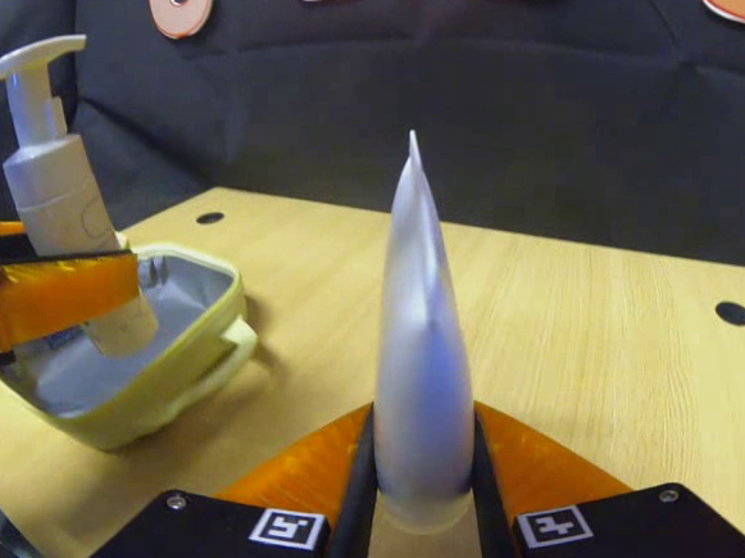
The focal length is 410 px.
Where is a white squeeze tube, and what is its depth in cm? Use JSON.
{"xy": [426, 391], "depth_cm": 10.3}
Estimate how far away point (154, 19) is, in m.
0.585
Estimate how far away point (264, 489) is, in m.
0.082
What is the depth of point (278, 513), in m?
0.067
